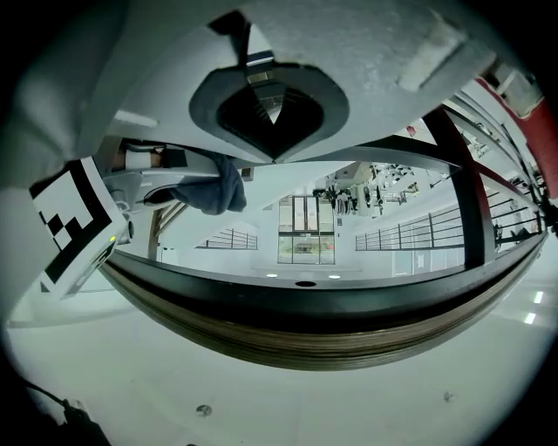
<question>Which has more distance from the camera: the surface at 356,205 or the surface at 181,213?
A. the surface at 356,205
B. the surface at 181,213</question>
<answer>A.</answer>
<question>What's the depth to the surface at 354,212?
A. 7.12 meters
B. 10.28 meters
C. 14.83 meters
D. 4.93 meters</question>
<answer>A.</answer>
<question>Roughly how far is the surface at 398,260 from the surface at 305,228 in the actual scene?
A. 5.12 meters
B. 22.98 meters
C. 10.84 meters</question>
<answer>A.</answer>
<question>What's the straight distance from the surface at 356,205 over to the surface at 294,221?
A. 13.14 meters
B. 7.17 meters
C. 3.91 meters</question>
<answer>C.</answer>
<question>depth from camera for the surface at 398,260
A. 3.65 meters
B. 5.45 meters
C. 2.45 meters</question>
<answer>A.</answer>
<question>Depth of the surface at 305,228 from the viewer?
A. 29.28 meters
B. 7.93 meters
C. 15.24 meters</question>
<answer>B.</answer>
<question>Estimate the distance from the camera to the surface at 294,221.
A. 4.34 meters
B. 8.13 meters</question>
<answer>B.</answer>
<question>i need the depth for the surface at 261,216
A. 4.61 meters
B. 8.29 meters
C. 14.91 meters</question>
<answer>B.</answer>
